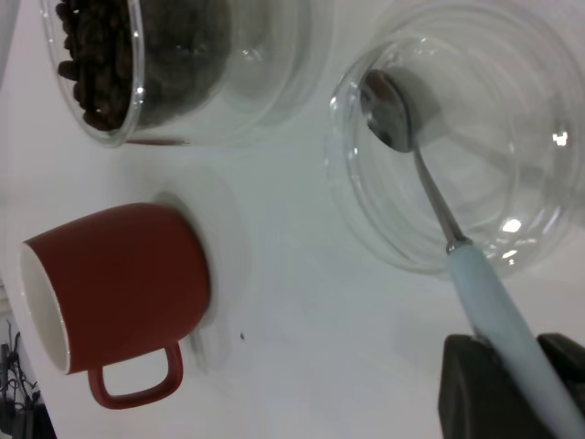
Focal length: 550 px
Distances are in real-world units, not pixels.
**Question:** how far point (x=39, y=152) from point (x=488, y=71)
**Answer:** 488 millimetres

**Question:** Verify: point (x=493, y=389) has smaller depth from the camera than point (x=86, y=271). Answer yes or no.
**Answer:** yes

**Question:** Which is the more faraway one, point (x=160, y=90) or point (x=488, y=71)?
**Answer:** point (x=160, y=90)

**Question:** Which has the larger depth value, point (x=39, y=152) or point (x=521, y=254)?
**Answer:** point (x=39, y=152)

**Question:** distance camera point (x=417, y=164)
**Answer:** 196 millimetres

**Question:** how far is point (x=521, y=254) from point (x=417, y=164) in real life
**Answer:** 46 millimetres

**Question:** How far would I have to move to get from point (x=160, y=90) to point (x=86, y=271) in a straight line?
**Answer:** 137 millimetres

